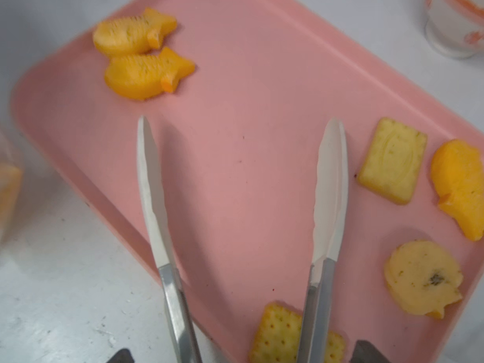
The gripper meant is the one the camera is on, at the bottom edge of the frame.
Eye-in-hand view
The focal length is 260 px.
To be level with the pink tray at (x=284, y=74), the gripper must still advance 17.7 centimetres.
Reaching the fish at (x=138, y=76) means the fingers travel 6.6 centimetres to the left, 8.3 centimetres up and 14.5 centimetres forward.
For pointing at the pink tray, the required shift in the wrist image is up.
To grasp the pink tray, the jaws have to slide right.
